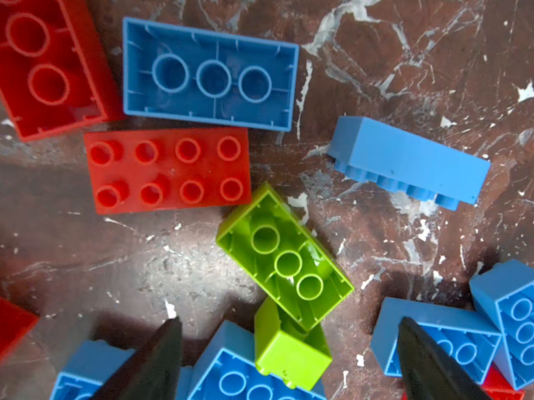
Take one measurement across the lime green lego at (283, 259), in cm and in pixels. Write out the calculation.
Actual size ≈ 3.2 cm
Edge pixels: (258, 284), (310, 234)
Size in the image = √((310 - 258)² + (284 - 234)²) = 72 px
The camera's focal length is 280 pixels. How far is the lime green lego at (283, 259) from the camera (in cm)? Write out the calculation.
Distance = focal length × actual size / size in the image = 280 × 3.2 / 72 = 12.4 cm
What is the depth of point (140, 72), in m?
0.105
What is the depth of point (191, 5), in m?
0.120
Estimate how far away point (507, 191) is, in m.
0.163
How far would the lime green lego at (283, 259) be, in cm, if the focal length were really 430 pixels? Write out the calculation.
Distance = focal length × actual size / size in the image = 430 × 3.2 / 72 = 19.1 cm
